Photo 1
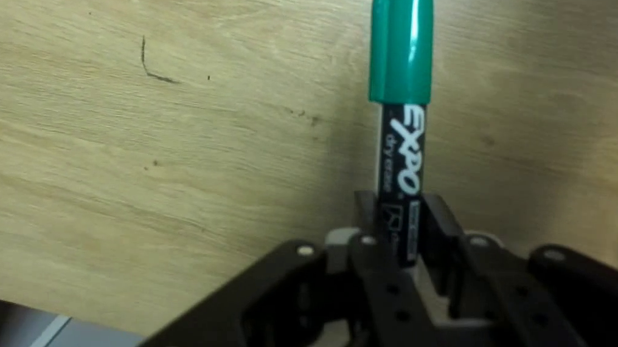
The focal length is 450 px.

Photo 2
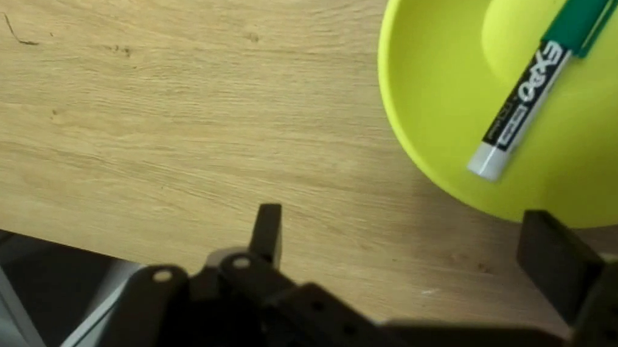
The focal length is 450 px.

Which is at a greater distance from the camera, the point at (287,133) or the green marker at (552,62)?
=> The point at (287,133).
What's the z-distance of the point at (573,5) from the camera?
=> 0.241 m.
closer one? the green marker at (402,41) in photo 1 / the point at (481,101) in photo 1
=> The green marker at (402,41) in photo 1.
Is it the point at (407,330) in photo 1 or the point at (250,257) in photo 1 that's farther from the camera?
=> The point at (250,257) in photo 1.
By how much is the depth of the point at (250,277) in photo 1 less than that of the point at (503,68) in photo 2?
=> 0.168 m.
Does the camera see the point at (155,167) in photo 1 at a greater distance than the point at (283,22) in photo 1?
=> Yes.
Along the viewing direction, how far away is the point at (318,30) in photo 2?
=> 0.309 m.
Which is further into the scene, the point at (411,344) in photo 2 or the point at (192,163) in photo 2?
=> The point at (192,163) in photo 2.
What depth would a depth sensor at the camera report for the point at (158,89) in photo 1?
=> 0.336 m.
